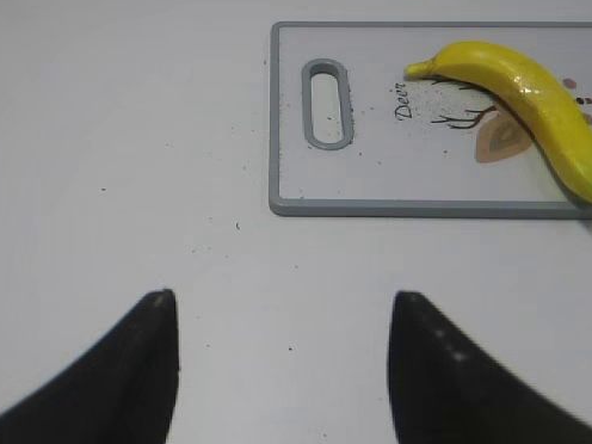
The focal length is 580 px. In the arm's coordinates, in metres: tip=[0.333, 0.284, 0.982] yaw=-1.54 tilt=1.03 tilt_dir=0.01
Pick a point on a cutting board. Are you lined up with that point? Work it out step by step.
Cutting board: at (427, 148)
Spot straight below the gripper: below the image
Offset right in the image ~ 0.125 m
Offset up in the image ~ 0.256 m
Image right, in the arm's axes = (cos(yaw), sin(yaw)) = (cos(-1.54), sin(-1.54)) = (0.031, -1.000)
Image up, in the arm's axes = (-sin(yaw), cos(yaw)) = (1.000, 0.031)
Move = offset right * image right + offset up * image up = 0.125 * (0.031, -1.000) + 0.256 * (1.000, 0.031) = (0.260, -0.117) m
New position = tip + move = (0.333, 0.284) + (0.260, -0.117) = (0.593, 0.167) m
Length of the move = sqrt(0.260**2 + (-0.117)**2) = 0.285 m
Lined up (within 0.02 m)? 0.285 >= 0.02, so no
